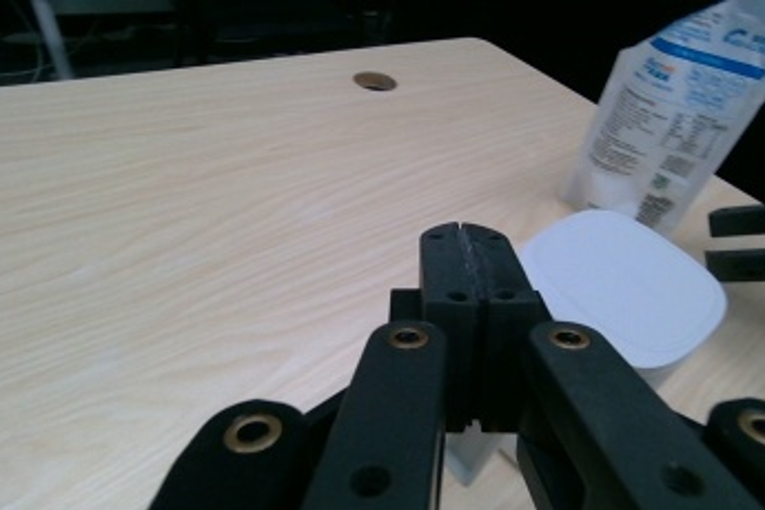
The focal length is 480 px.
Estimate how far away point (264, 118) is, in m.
0.447
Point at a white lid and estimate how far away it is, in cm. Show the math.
Location: (619, 282)
Edges: (541, 233), (702, 339)
Size in the image = √((702 − 541)² + (339 − 233)²) = 193 px
Physical size ≈ 7.3 cm
Distance from the camera = focal length × physical size / size in the image = 480 × 7.3 / 193 = 18.2 cm
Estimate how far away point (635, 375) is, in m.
0.068
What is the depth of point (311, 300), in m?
0.305
